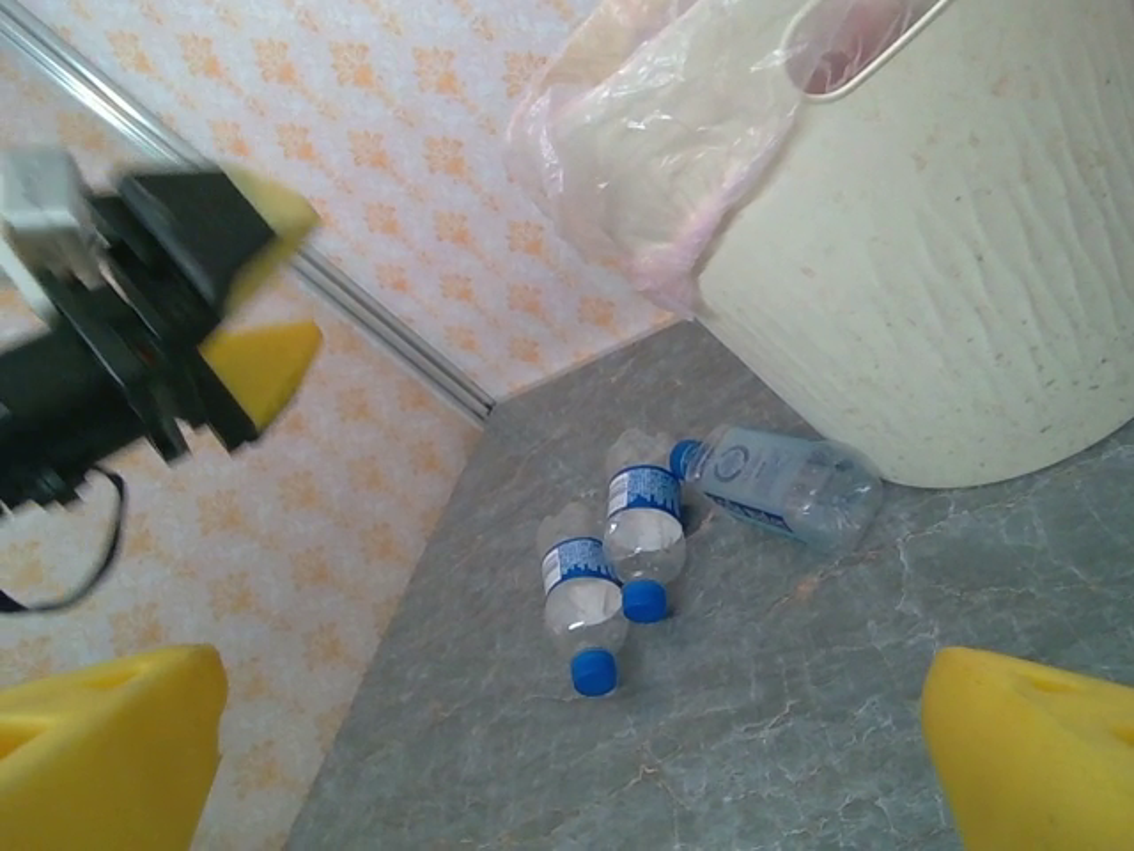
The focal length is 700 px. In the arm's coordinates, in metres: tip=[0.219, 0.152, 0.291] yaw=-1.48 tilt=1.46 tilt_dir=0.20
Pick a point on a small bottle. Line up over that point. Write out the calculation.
Small bottle: at (812, 491)
Going straight down, the gripper lands: below the image
Gap right in the image ≈ -0.026 m
Gap up in the image ≈ 0.246 m
Image right, in the arm's axes = (cos(yaw), sin(yaw)) = (cos(-1.48), sin(-1.48)) = (0.091, -0.996)
Image up, in the arm's axes = (-sin(yaw), cos(yaw)) = (0.996, 0.091)
Move = gap right × image right + gap up × image up = -0.026 × (0.091, -0.996) + 0.246 × (0.996, 0.091) = (0.243, 0.048) m
Target = tip + move = (0.219, 0.152) + (0.243, 0.048) = (0.462, 0.200) m
Length of the move = √(0.243² + 0.048²) = 0.248 m
Lined up to begin with (within 0.02 m)? 0.248 ≥ 0.02, so no
